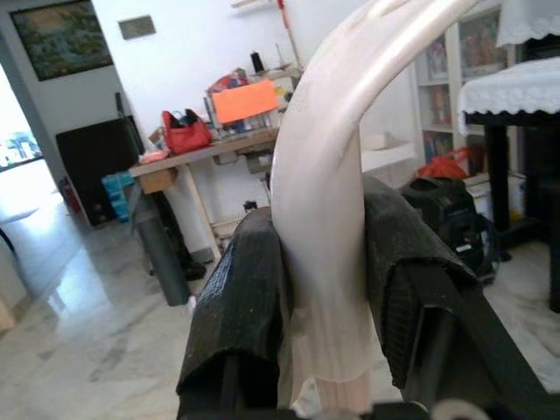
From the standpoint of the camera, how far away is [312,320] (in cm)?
8.5

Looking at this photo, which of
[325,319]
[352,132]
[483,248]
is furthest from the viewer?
[483,248]

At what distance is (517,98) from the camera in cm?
110.9

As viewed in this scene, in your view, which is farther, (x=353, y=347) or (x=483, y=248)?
(x=483, y=248)

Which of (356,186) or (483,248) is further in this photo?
(483,248)

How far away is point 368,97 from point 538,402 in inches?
2.48

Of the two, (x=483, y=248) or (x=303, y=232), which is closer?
(x=303, y=232)

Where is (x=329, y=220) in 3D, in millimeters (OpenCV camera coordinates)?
(9, 3, 68)

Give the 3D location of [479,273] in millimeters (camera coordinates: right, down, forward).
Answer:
(697, 244, 1242)

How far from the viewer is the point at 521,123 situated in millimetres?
1125

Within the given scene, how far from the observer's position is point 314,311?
84 mm

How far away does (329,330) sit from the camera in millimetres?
87

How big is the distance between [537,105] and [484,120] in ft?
0.593

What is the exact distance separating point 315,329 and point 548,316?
135.1 cm

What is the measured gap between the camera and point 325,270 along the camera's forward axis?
0.253 ft

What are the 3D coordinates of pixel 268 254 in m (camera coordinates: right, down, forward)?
(-0.003, 0.010, 0.069)

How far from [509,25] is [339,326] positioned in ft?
5.074

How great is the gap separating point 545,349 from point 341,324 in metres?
1.233

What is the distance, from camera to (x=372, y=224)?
0.242 feet

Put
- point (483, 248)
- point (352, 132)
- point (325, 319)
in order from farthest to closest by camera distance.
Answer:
point (483, 248), point (325, 319), point (352, 132)

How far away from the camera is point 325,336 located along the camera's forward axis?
0.088m

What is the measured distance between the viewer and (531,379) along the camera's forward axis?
0.068 m

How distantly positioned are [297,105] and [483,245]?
135.1 centimetres
